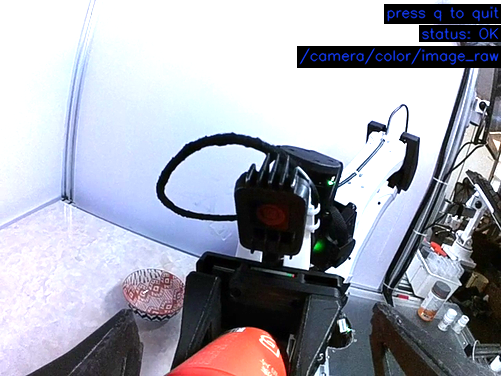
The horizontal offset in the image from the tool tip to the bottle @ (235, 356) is 0.3 inches left.
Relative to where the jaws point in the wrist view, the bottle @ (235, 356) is 0.6 inches down.
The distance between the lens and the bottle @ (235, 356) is 3.7 inches.
